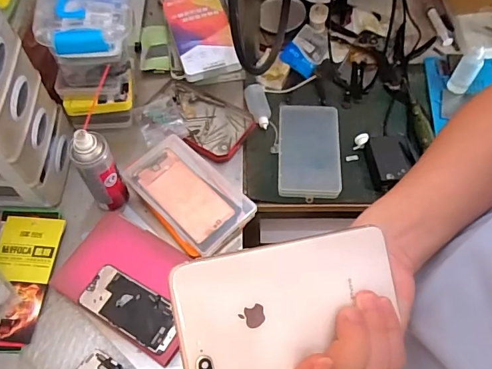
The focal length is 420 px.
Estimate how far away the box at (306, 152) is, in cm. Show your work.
Edge pixels: (309, 106), (309, 200)
True size ≈ 15.7 cm
Apparent size = 200 − 106 = 94 px
Distance = focal length × true size / apparent size = 420 × 15.7 / 94 = 70.1 cm
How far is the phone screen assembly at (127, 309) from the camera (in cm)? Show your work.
Edge pixels: (91, 280), (175, 337)
True size ≈ 13.7 cm
Apparent size = √((175 − 91)² + (337 − 280)²) = 102 px
Distance = focal length × true size / apparent size = 420 × 13.7 / 102 = 56.4 cm
